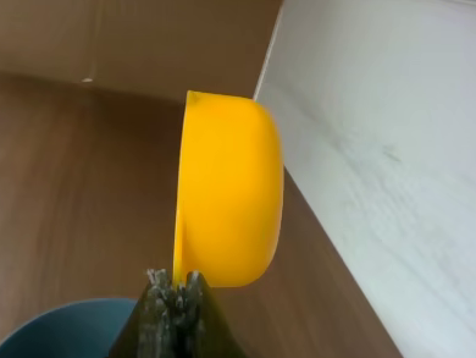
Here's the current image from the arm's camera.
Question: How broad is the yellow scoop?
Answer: 0.029 m

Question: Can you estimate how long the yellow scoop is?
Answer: 0.058 m

